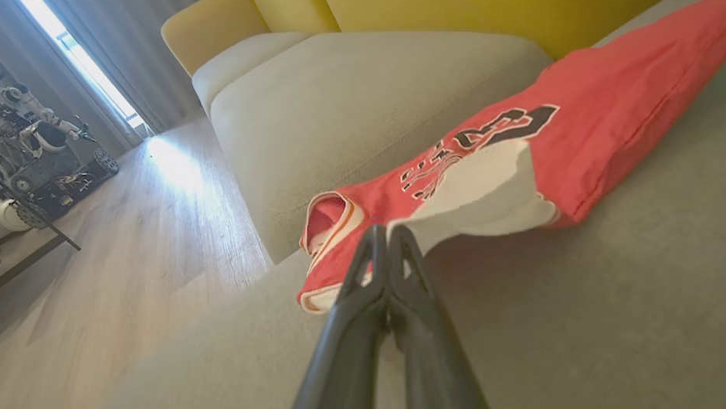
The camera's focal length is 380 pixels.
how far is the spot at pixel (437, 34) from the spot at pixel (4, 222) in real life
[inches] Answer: 124.4 inches.
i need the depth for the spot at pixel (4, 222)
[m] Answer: 2.579 meters.
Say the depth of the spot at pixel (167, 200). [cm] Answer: 185.0 centimeters.
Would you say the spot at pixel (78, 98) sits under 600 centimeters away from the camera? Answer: Yes.
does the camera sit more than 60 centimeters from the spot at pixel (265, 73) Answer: Yes.
